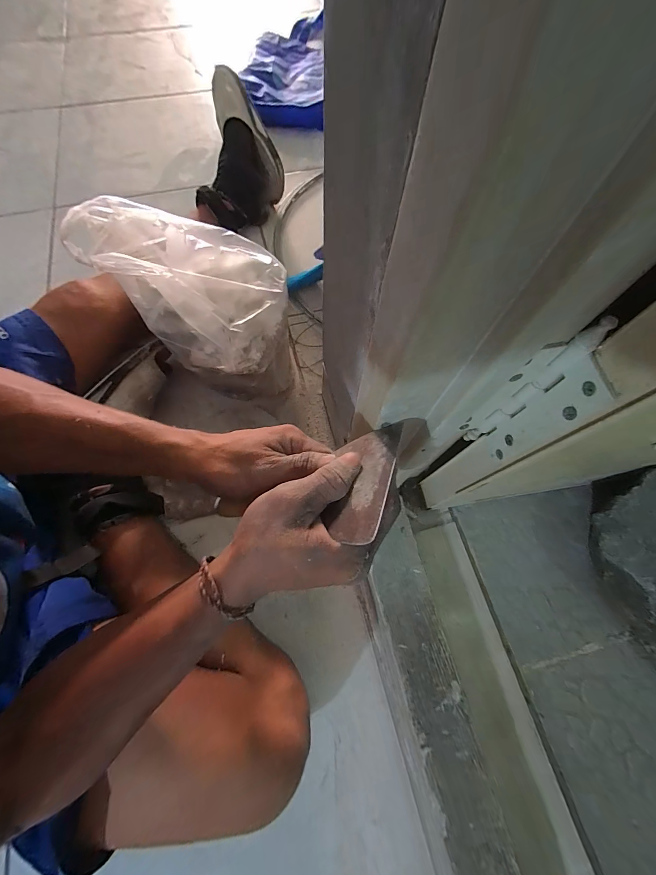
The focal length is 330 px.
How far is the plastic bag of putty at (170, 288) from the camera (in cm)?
41.5
